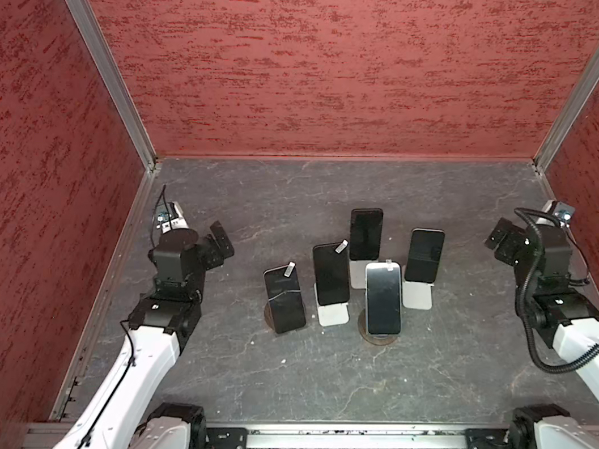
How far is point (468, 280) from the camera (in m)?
0.989
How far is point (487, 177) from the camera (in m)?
1.198
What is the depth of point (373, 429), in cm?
79.0
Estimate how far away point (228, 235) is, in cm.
107.1
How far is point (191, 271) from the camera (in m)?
0.626
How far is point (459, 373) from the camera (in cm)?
85.0
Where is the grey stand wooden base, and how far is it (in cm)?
(374, 339), 88.7 cm
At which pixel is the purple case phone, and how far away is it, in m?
(283, 290), 0.854 m
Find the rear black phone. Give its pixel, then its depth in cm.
(366, 226), 109.6 cm
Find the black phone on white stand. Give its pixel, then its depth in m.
(334, 255), 0.846 m
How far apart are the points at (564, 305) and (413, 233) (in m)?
0.328
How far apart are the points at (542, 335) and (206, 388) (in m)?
0.635
